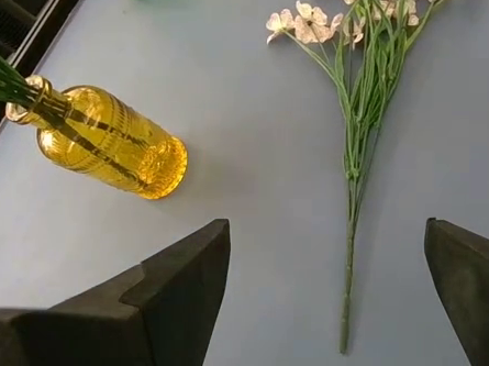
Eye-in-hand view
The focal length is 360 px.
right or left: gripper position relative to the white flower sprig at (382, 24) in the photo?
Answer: left
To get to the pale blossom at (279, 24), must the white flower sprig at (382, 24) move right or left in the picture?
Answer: left
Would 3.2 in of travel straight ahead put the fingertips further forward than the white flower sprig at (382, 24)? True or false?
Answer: false
